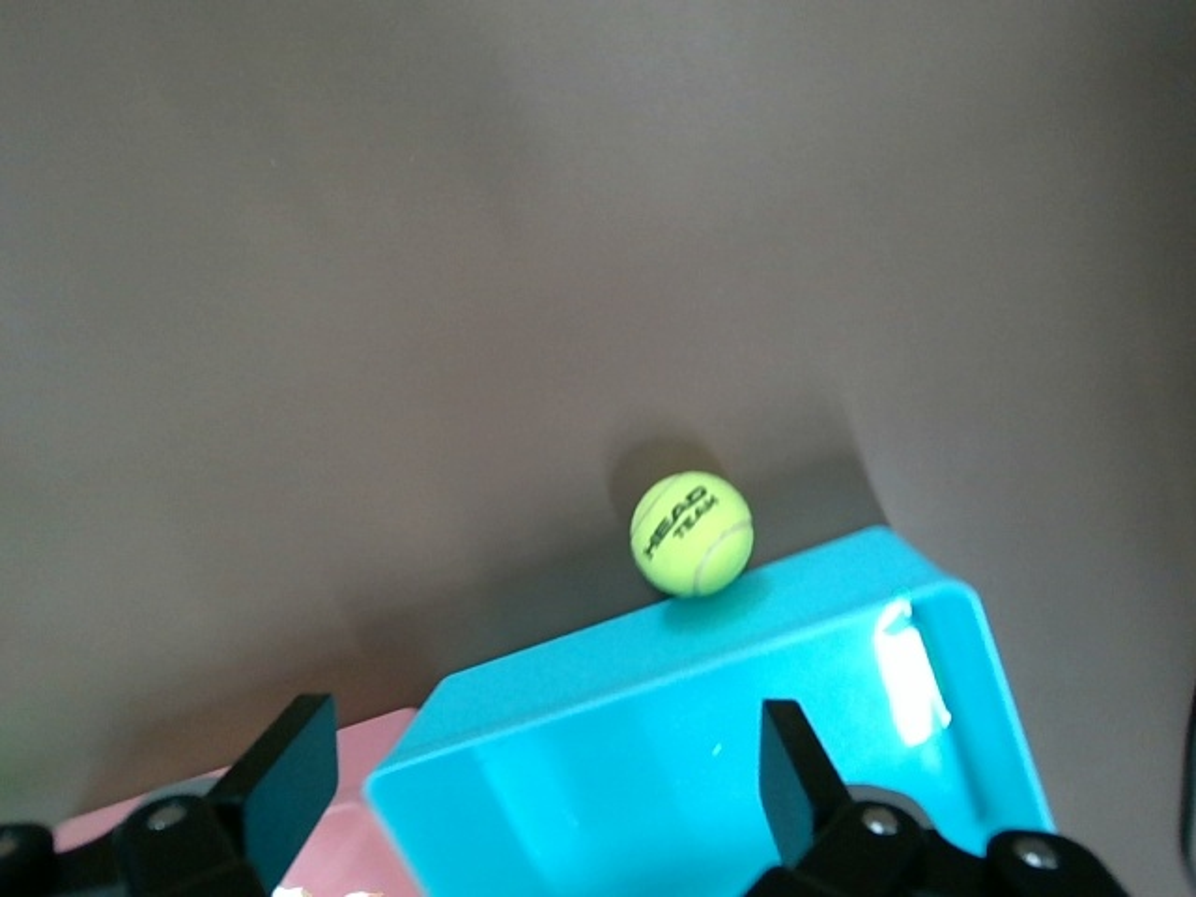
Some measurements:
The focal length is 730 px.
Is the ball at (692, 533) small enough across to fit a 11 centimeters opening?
Yes
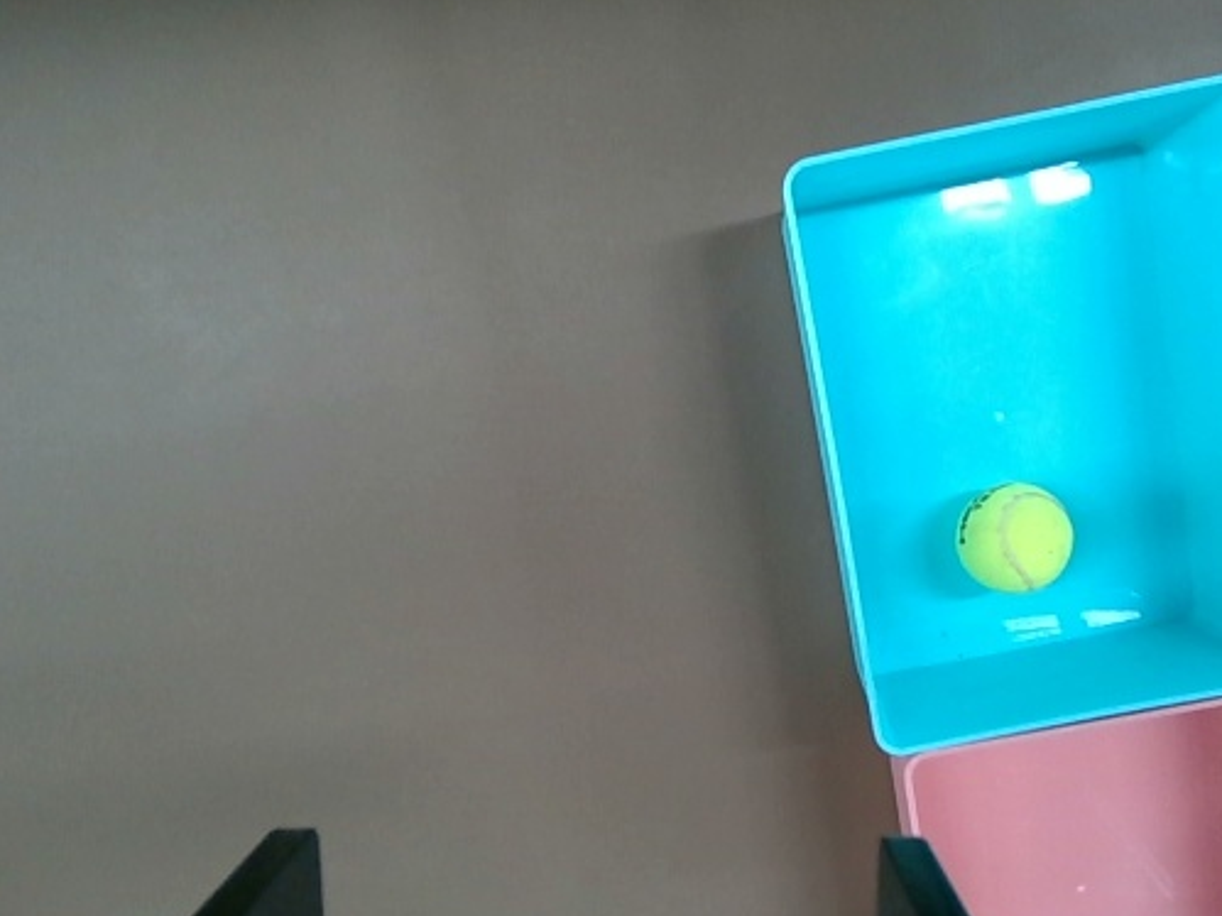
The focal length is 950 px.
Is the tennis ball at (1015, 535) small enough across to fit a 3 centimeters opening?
No
